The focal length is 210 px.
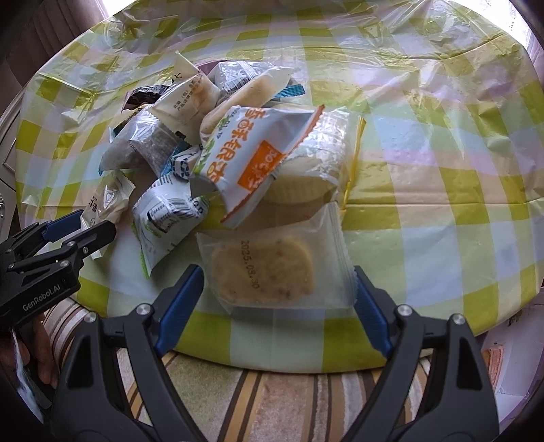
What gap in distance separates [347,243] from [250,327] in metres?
0.080

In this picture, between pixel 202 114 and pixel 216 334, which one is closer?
pixel 216 334

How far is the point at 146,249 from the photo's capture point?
0.366 ft

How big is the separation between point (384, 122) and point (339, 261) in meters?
0.148

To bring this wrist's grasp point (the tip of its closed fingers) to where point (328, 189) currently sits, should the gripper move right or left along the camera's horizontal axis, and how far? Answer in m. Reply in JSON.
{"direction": "right", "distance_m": 0.025}

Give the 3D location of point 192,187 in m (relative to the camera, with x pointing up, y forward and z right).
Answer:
(0.012, 0.095, -0.040)

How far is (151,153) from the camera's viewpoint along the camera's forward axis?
0.433 feet

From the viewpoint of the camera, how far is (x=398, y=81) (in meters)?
0.190

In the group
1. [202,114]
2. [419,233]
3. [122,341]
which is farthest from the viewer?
[202,114]

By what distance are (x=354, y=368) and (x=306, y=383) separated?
32 mm

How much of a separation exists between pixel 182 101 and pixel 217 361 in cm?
17.8

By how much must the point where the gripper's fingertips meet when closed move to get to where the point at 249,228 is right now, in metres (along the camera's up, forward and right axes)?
(0.026, 0.007, -0.018)

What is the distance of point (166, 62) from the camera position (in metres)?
0.271

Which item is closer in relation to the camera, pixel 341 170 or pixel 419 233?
pixel 341 170

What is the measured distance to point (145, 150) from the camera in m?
0.129

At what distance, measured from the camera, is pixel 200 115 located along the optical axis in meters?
0.144

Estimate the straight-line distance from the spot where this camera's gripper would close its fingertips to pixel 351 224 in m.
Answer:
0.056

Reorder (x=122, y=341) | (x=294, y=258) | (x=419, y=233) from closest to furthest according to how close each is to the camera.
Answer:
(x=122, y=341), (x=294, y=258), (x=419, y=233)

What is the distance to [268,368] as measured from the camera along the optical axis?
10.2 cm

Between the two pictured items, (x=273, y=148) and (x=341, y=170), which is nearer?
(x=273, y=148)

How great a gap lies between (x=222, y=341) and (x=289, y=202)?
0.095 metres

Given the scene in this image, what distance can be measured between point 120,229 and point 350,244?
18.5 centimetres

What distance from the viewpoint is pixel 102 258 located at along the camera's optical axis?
5.41 inches

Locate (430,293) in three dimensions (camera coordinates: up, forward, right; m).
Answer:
(-0.057, 0.106, 0.107)

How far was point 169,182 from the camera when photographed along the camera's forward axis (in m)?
0.126

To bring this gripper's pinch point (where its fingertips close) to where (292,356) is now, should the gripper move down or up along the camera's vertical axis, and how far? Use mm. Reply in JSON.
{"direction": "down", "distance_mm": 50}

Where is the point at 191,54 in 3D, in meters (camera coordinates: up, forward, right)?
(0.278, 0.268, -0.148)
